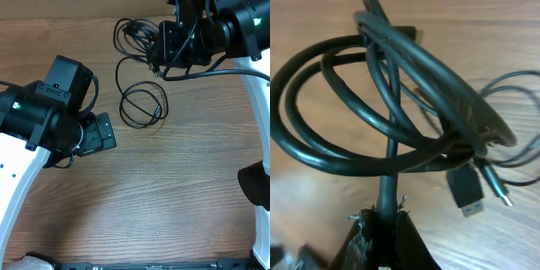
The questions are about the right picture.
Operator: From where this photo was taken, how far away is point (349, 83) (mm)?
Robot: 546 millimetres.
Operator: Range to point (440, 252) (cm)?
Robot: 43.7 centimetres.
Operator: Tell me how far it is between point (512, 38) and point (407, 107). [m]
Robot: 0.207 metres.
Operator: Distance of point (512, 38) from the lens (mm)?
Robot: 381 millimetres.
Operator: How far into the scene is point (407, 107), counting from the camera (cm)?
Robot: 46.9 centimetres.
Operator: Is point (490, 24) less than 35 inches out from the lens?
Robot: Yes.
